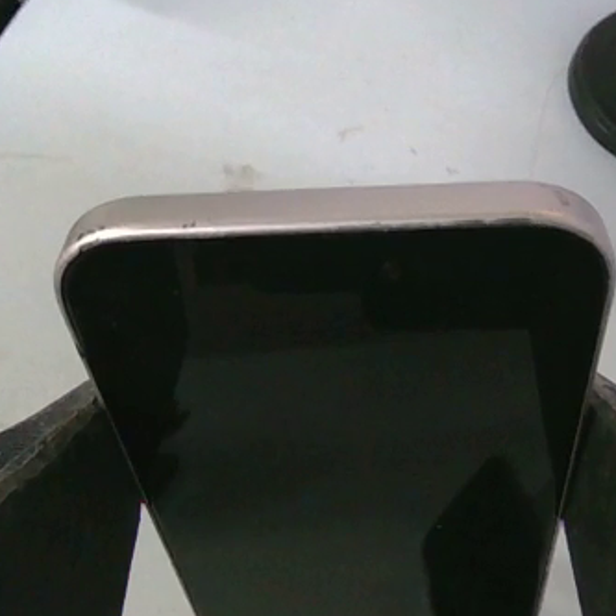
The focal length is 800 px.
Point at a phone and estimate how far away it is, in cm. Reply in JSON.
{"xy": [339, 504], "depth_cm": 13.3}
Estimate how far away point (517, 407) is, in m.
0.116
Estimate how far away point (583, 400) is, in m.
0.115
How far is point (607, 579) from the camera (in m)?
0.112
